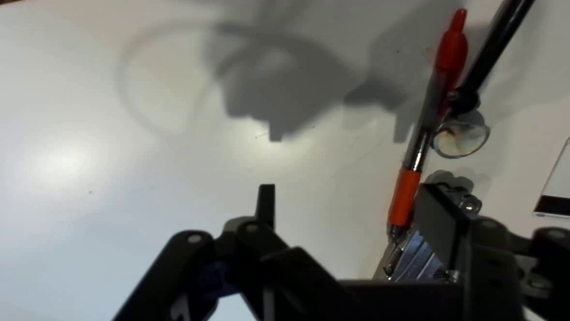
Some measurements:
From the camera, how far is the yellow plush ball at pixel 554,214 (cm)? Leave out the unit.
not in the image
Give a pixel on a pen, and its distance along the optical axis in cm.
423,129, 20.9 centimetres
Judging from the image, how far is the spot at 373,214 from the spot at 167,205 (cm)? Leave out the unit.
13.7
